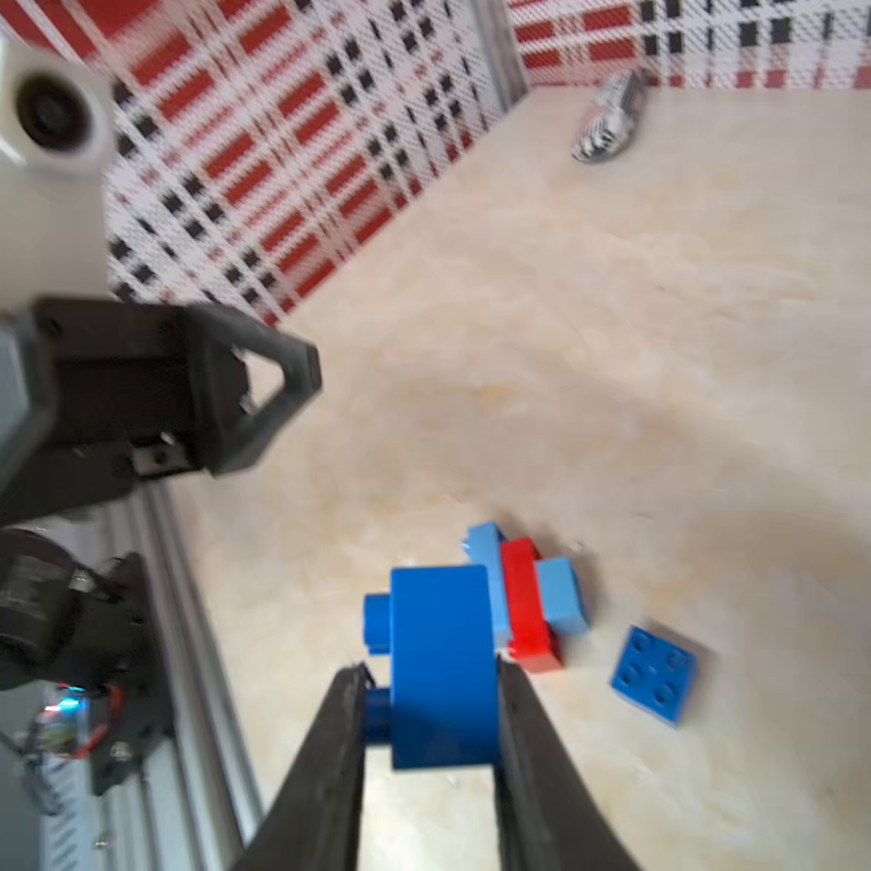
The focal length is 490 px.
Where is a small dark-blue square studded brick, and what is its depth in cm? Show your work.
Pixel: (655, 673)
Endpoints: (639, 706), (669, 643)
Apparent size = √((669 - 639)² + (706 - 643)²) = 70 px
Actual size ≈ 3.2 cm
Depth = focal length × actual size / apparent size = 490 × 3.2 / 70 = 22.4 cm
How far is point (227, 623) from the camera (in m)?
0.40
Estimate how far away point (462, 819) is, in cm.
25.7
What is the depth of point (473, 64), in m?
0.71
